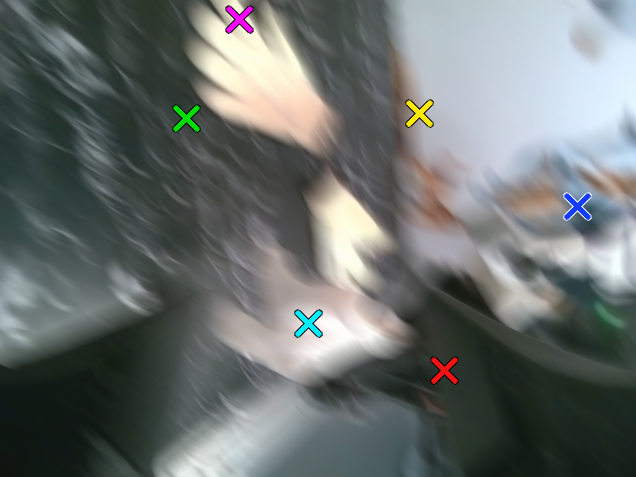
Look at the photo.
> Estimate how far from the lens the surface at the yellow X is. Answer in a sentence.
The surface at the yellow X appears at a camera distance of 78.5 cm.
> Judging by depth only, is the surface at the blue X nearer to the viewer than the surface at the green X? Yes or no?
no
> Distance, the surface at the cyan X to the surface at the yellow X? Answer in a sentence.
As the crow flies, the surface at the cyan X to the surface at the yellow X is 62.4 cm.
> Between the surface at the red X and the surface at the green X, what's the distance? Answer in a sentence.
distance from the surface at the red X to the surface at the green X is roughly 34.4 cm
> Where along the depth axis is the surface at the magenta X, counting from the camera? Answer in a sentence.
From the viewpoint of this photo, the surface at the magenta X is 41.1 cm away.
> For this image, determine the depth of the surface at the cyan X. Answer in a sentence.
As far as I can tell, the surface at the cyan X is 29.8 cm from the camera.
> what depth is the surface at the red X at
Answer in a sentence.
The surface at the red X lies at roughly 11.8 cm from the camera.
